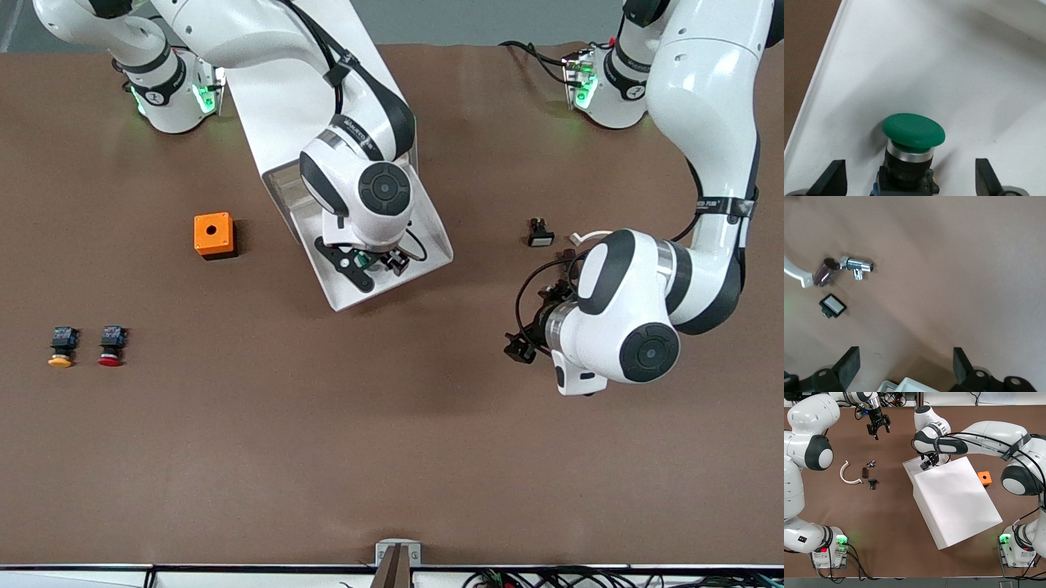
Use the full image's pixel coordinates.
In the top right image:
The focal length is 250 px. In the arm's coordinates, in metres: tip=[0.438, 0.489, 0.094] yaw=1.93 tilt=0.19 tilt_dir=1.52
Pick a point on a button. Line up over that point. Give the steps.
Button: at (912, 135)
Where the gripper would land: (910, 166)
Offset right in the picture ≈ 0.001 m
Offset up in the picture ≈ 0.028 m
Picture right, in the arm's axes = (cos(yaw), sin(yaw)) = (cos(1.93), sin(1.93)) = (-0.352, 0.936)
Picture up, in the arm's axes = (-sin(yaw), cos(yaw)) = (-0.936, -0.352)
Move = offset right × picture right + offset up × picture up = 0.001 × (-0.352, 0.936) + 0.028 × (-0.936, -0.352) = (-0.027, -0.009) m
Target = tip + move = (0.438, 0.489) + (-0.027, -0.009) = (0.411, 0.480) m
Distance to move = √((-0.027)² + (-0.009)²) = 0.028 m
Lined up to begin with (within 0.02 m)? 0.028 ≥ 0.02, so no
